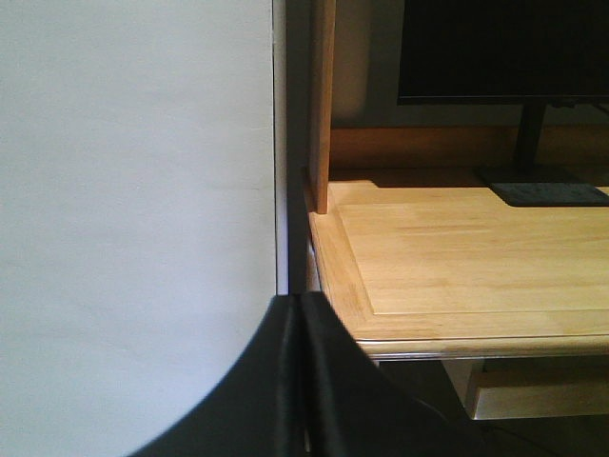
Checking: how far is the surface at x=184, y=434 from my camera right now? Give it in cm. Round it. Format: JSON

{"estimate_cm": 6}

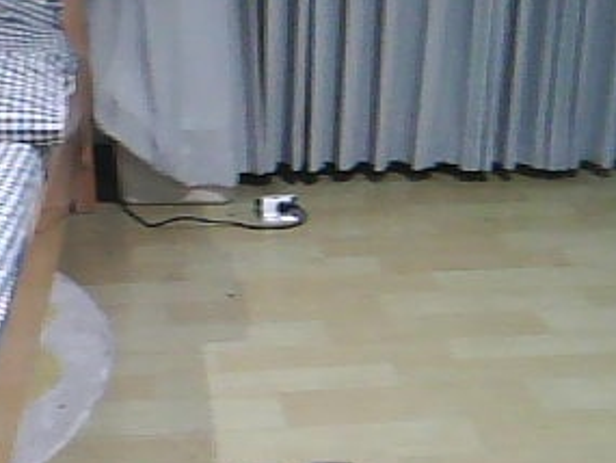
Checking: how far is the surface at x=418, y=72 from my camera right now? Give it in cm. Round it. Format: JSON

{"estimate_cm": 296}

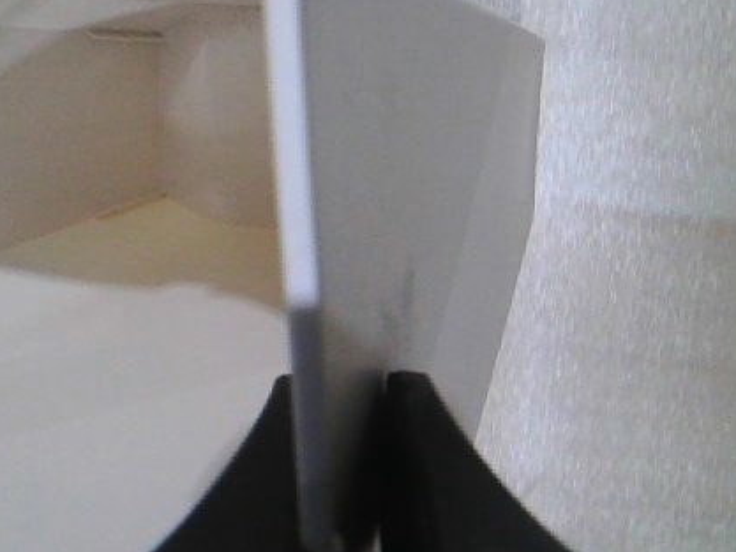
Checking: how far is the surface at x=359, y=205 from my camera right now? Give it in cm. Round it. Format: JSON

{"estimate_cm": 10}

